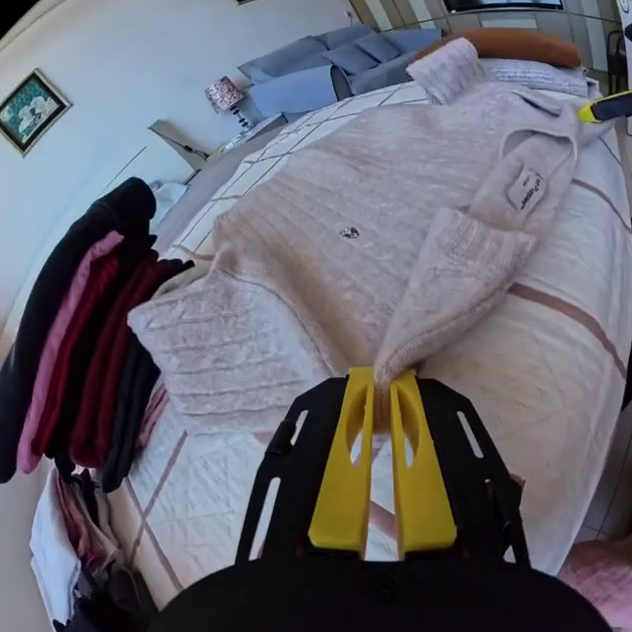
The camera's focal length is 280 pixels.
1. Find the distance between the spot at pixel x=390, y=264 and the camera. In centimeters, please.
26.7 centimeters
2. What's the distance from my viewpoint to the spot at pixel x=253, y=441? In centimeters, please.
24.6 centimeters
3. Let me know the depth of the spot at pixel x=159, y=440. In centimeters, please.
35.3 centimeters
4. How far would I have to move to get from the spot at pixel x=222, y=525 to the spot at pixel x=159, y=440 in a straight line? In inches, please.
7.6 inches
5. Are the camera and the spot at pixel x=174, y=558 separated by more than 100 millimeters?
yes
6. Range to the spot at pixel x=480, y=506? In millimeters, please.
52 millimeters
